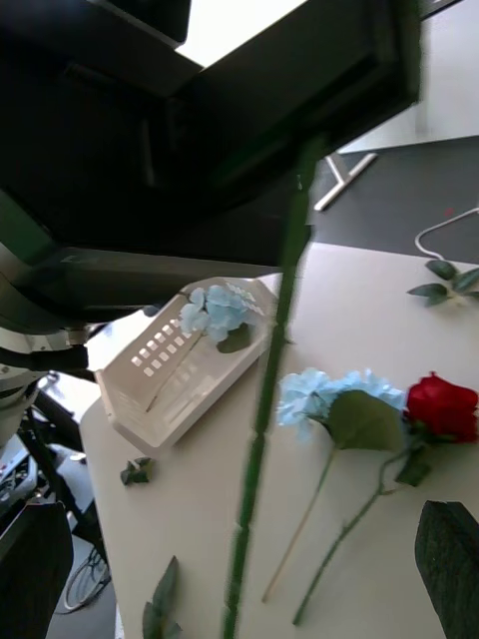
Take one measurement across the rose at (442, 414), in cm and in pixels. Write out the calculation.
Physical span ≈ 5.7 cm
Opposite edges: (434, 434), (456, 386)
Span in pixels = √((456 - 434)² + (434 - 386)²) = 53 px
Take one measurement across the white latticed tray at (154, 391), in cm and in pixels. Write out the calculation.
Physical span ≈ 36.2 cm
Opposite edges: (115, 428), (263, 283)
Span in pixels = √((263 - 115)² + (428 - 283)²) = 207 px
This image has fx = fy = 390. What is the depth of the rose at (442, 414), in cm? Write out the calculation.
Depth = focal length · physical span / span in pixels = 390 · 5.7 / 53 = 41.9 cm
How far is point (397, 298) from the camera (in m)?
0.638
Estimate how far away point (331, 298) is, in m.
0.741
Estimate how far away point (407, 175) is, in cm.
234.3
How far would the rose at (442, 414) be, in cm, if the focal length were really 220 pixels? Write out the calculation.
Depth = focal length · physical span / span in pixels = 220 · 5.7 / 53 = 23.7 cm
